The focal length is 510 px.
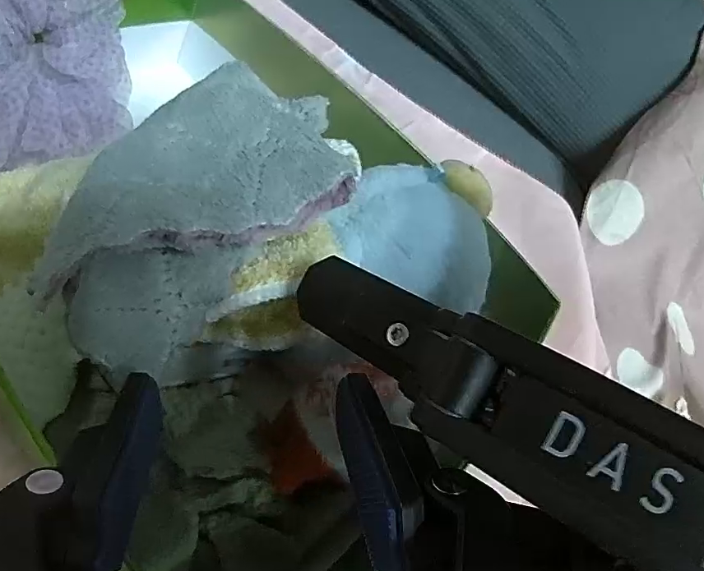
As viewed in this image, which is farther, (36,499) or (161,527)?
(161,527)

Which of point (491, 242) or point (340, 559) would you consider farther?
point (491, 242)

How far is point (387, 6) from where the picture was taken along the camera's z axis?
20.78 inches

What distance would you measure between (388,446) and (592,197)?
47.0 centimetres

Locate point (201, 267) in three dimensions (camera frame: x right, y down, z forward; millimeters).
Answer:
(-39, -5, 128)

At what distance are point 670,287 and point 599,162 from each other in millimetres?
171

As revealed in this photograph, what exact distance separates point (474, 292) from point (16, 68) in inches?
8.09

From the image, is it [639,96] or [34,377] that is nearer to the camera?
[34,377]

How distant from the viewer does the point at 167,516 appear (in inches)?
5.24

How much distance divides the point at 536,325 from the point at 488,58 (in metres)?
0.405

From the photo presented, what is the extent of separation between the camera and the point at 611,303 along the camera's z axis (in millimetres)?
463

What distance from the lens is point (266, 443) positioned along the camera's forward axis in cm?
15.8

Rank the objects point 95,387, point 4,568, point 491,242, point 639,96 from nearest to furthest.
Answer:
1. point 4,568
2. point 95,387
3. point 491,242
4. point 639,96

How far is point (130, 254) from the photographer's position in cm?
11.9

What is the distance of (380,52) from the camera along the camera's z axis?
49.1cm

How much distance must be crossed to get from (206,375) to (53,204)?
0.296 ft

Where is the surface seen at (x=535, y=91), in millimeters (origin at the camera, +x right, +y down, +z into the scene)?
(218, -213, 523)

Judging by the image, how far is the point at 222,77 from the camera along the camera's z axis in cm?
16.9

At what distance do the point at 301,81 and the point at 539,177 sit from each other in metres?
0.342

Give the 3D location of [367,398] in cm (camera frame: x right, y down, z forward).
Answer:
(0.4, 2.3, 10.4)

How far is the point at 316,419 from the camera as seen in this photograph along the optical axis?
0.504ft

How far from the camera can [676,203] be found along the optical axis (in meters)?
0.480

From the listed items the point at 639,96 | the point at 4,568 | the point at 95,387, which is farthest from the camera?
the point at 639,96
